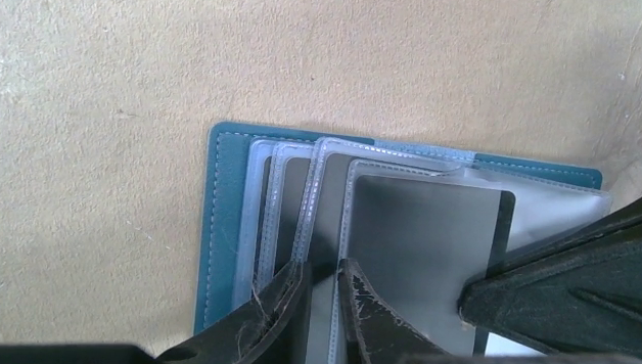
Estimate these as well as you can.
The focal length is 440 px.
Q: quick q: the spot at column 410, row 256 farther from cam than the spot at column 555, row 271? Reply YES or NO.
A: YES.
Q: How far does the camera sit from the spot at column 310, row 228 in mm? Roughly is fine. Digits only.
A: 155
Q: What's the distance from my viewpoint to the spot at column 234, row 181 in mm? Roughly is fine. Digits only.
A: 149
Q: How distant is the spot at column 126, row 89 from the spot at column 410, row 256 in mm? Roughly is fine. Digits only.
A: 111
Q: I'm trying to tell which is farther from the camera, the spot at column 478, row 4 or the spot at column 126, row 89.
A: spot at column 478, row 4
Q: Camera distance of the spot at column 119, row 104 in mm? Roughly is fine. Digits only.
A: 134
